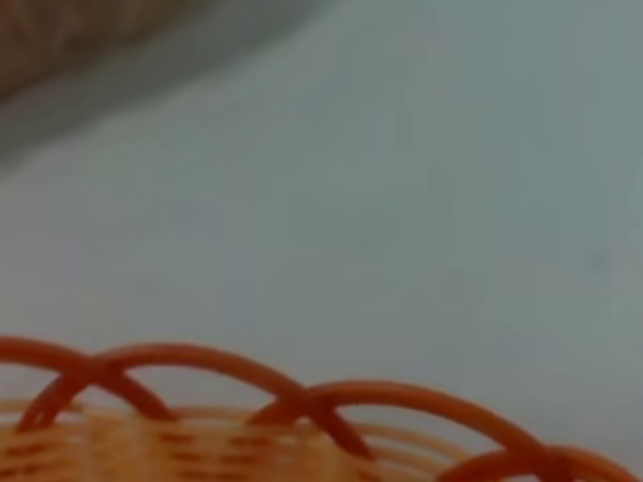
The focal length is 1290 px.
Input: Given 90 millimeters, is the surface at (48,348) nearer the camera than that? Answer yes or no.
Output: no
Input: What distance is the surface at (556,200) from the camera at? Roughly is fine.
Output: about 235 millimeters
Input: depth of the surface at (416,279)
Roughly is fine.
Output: about 231 millimeters
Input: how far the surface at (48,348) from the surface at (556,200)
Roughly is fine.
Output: about 94 millimeters
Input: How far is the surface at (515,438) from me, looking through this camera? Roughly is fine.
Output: about 213 millimeters
